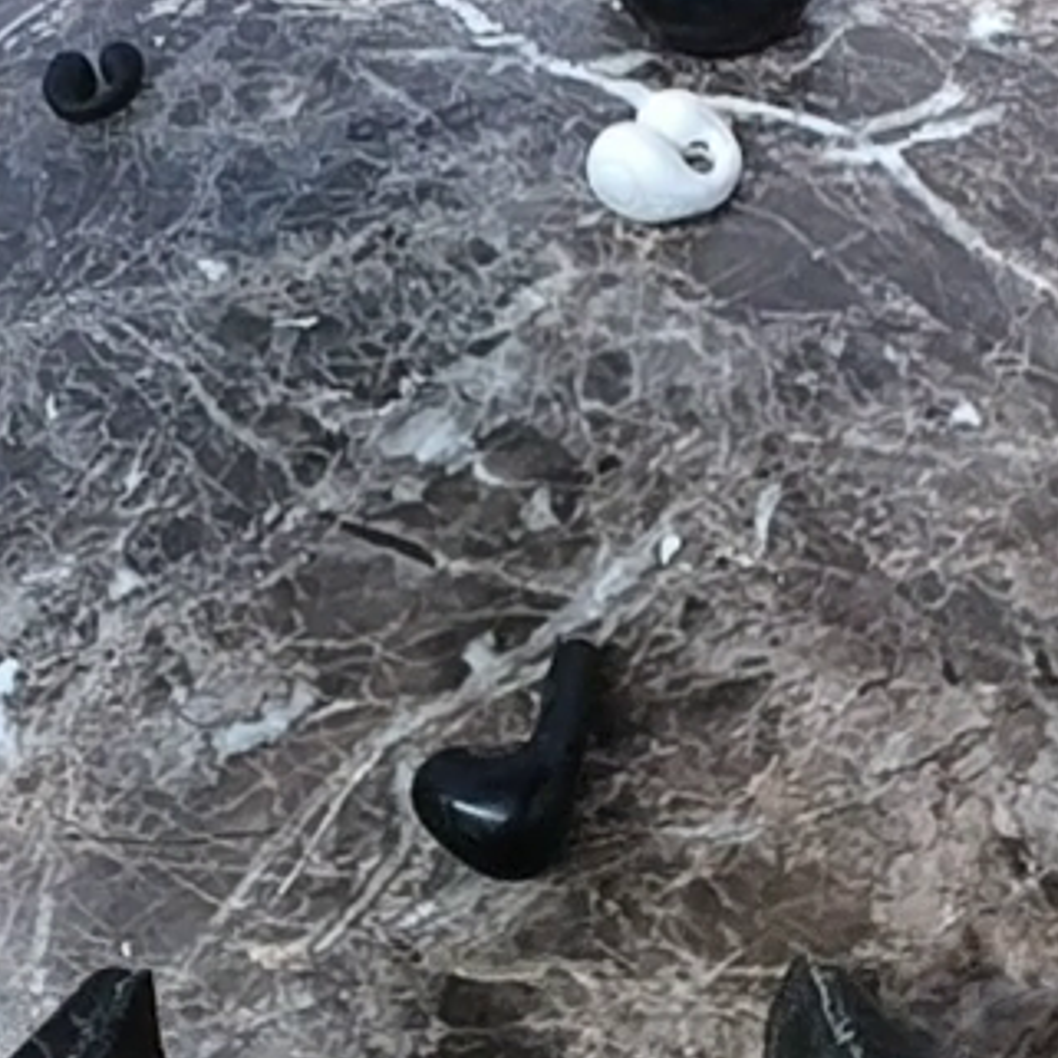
Moving the white earbud at column 667, row 156 so it sits at the black stemmed earbud at column 512, row 786: farther from the camera, or closer to the camera? -> closer
In the robot's view, is the white earbud at column 667, row 156 wider than 0.31 in? Yes or no? -> yes
With the black stemmed earbud at column 512, row 786 as the fixed target, is the white earbud at column 667, row 156 moved down or up in the image? -> down
